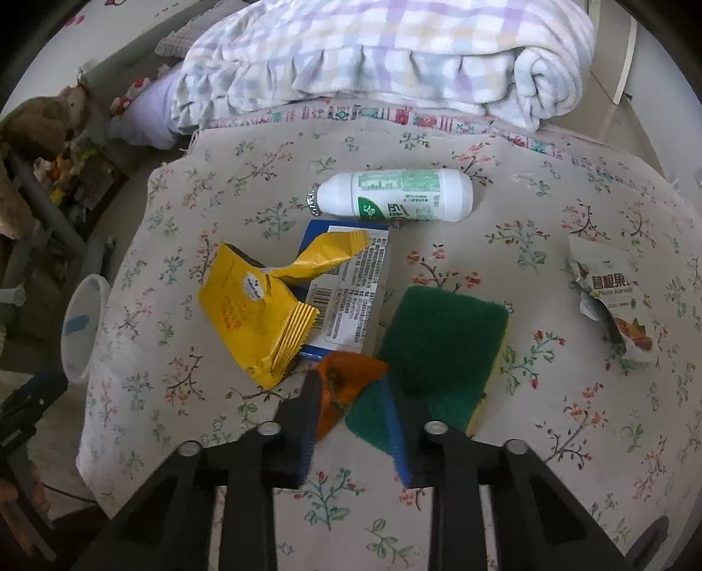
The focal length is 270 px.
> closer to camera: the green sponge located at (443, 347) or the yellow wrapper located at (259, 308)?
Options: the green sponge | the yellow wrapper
the green sponge
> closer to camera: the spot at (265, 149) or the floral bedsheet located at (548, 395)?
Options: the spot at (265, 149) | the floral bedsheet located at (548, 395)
the floral bedsheet located at (548, 395)
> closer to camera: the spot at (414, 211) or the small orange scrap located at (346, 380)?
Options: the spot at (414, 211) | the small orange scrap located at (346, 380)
the small orange scrap located at (346, 380)
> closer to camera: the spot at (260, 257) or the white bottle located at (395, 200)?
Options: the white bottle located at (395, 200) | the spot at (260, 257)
the white bottle located at (395, 200)
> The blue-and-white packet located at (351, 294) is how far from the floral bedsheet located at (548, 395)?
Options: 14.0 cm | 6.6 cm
14.0 cm
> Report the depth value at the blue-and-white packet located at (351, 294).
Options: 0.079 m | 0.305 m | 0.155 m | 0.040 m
0.155 m
